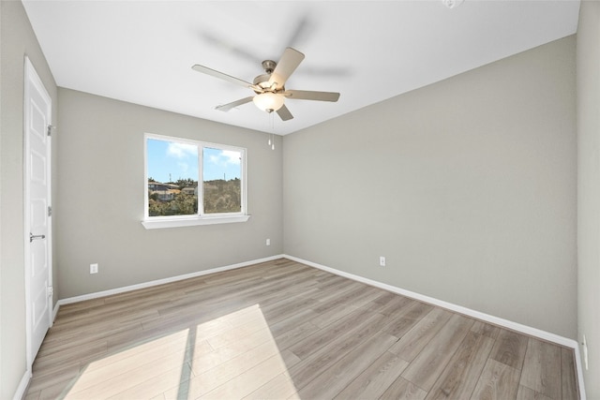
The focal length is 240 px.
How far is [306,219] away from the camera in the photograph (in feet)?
14.4

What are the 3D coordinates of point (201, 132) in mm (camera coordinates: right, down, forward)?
(-1592, -1086, 3797)

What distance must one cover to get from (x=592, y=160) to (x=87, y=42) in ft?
11.8

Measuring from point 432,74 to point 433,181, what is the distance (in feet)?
3.75

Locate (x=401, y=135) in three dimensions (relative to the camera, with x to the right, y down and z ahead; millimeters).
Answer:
(1292, -822, 2996)

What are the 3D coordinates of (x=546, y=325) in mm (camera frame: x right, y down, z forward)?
(2111, 1078, 2023)

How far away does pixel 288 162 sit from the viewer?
4.75m

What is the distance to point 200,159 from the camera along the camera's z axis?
12.6 feet

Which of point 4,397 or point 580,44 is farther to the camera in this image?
point 580,44

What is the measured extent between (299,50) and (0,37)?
73.3 inches

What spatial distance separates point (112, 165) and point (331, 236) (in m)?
3.24

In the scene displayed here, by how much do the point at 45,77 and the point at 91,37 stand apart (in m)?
0.76

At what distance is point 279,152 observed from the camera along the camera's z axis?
485cm

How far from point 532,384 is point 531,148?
183 cm

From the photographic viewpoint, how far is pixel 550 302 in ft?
6.57

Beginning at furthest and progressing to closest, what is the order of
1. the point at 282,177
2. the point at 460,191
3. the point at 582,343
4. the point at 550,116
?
the point at 282,177 → the point at 460,191 → the point at 550,116 → the point at 582,343

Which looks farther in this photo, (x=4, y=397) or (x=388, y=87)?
(x=388, y=87)

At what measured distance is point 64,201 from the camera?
274 cm

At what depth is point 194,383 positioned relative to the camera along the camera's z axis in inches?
63.1

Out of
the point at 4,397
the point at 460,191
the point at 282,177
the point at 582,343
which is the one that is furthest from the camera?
the point at 282,177

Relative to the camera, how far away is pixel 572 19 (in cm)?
174

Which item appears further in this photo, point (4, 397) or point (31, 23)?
point (31, 23)

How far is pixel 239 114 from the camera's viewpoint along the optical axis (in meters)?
3.62
